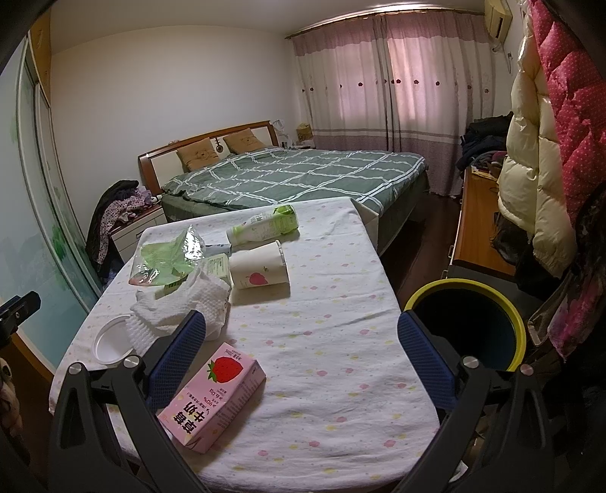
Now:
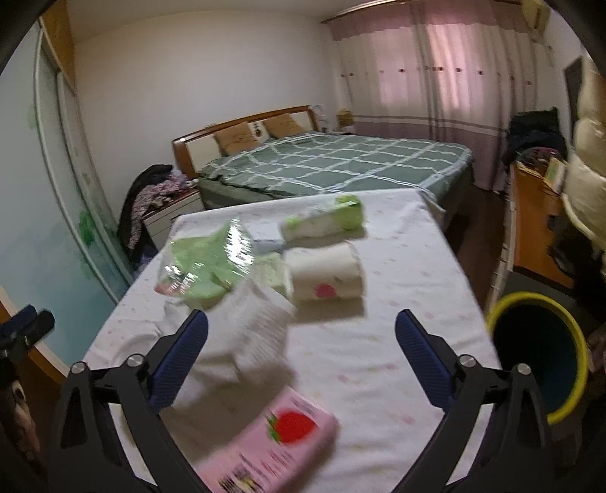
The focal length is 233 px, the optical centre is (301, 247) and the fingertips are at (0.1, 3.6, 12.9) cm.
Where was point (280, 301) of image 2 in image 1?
[219, 282]
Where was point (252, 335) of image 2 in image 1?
[197, 303]
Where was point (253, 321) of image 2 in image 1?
[199, 295]
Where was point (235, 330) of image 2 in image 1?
[186, 301]
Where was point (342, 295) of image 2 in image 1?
[271, 281]
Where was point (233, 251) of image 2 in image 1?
[188, 250]
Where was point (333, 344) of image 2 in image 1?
[264, 318]
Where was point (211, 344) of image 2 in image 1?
[169, 311]
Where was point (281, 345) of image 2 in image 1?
[219, 313]
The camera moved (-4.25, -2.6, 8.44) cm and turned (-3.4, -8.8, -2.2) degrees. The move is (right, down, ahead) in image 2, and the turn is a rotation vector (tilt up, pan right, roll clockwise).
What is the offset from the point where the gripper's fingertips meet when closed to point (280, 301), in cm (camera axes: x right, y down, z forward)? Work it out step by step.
In image 1: (219, 282)
Lens distortion: small
Corrected for the turn = (219, 282) rotated by (3.4, 8.8, 2.2) degrees = (257, 264)
Shift in y = 264 - 301 = -37 px
Pixels from centre = 264 - 247 = 17 px
Depth = (focal length * move down - pixels from centre * move ahead) / shift = (233 * (-2.6) - 17 * 8.44) / (-37) = (-605.8 - 143.48) / (-37) = -749.28 / (-37) = 20.3 cm
Right of the camera = (x - centre x) * depth / focal length = (280 - 301) * 20.3 / 233 = -1.8 cm
Down from the camera = (y - centre y) * depth / focal length = (301 - 247) * 20.3 / 233 = 4.7 cm
Offset = (right, down, depth) - fingertips = (-1.8, 4.7, 20.3) - (0.1, 3.6, 12.9) = (-1.9, 1.1, 7.4) cm
Between the fingers? no
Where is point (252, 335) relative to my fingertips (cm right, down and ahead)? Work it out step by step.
In image 1: (197, 303)
Lens distortion: small
Corrected for the turn = (197, 303) rotated by (3.4, 8.8, 2.2) degrees = (237, 283)
Shift in y = 283 - 335 = -52 px
Pixels from centre = 283 - 247 = 36 px
Depth = (focal length * move down - pixels from centre * move ahead) / shift = (233 * (-2.6) - 36 * 8.44) / (-52) = (-605.8 - 303.84) / (-52) = -909.64 / (-52) = 17.5 cm
Right of the camera: about -3.9 cm
Down from the camera: about 7.0 cm
Offset = (right, down, depth) - fingertips = (-3.9, 7.0, 17.5) - (0.1, 3.6, 12.9) = (-4.0, 3.4, 4.6) cm
Between the fingers? no
